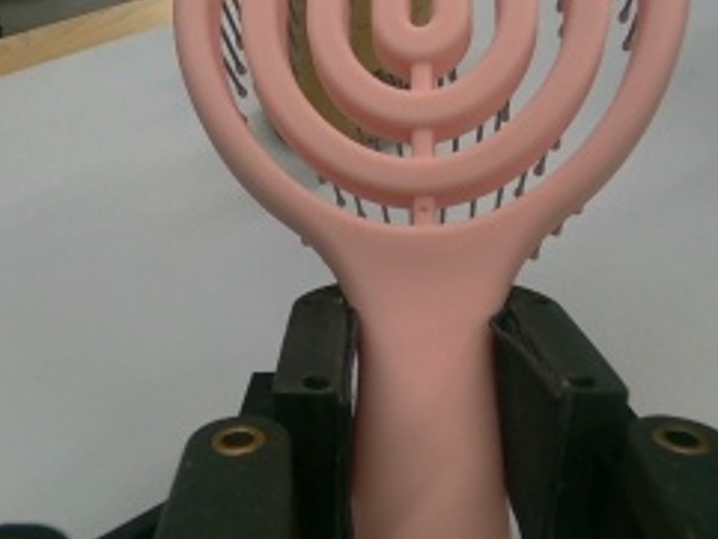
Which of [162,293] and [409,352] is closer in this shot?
[409,352]

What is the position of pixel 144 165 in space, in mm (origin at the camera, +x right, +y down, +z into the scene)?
(-100, -48, 300)

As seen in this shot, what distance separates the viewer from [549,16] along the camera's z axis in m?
0.403

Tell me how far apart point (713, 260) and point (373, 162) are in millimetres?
220

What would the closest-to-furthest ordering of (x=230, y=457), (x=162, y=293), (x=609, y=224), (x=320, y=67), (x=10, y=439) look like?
(x=230, y=457) → (x=320, y=67) → (x=10, y=439) → (x=162, y=293) → (x=609, y=224)

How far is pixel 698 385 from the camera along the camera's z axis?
0.697ft

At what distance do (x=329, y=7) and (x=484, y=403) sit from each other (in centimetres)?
5.4

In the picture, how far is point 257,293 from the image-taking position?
24.2 cm

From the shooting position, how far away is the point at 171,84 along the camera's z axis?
1.149ft

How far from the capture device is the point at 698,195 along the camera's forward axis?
11.11 inches

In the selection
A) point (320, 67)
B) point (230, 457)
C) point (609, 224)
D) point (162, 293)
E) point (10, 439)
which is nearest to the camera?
point (230, 457)

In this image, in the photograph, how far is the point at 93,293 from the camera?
0.795ft

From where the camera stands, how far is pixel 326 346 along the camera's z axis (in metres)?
0.076

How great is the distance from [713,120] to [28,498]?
336 millimetres

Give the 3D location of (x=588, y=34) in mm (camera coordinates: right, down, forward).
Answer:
(27, -28, 79)

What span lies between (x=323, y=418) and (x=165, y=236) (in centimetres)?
21.3

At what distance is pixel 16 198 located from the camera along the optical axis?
0.928 feet

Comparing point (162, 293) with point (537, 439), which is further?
point (162, 293)

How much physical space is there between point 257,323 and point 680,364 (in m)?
0.147

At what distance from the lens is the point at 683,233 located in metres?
0.264

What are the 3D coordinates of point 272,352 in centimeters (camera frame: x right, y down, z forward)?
(-3.0, 2.9, 22.2)

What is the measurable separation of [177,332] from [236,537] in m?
0.187

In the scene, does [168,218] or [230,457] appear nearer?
[230,457]
